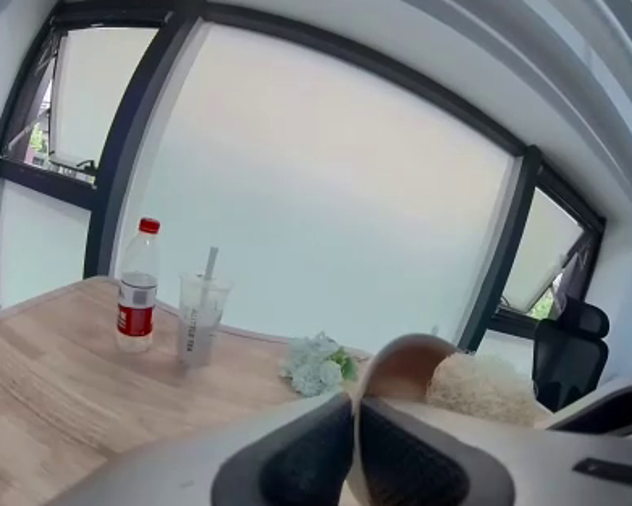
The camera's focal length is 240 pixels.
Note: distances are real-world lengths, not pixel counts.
From point column 181, row 183 to point column 257, row 81 it is 47 centimetres.
The photo places point column 257, row 81 at a depth of 83 centimetres.
The segment joining point column 217, row 272 and point column 265, row 65 has a length of 81 centimetres.
The photo places point column 170, row 243 at a depth of 88 centimetres.
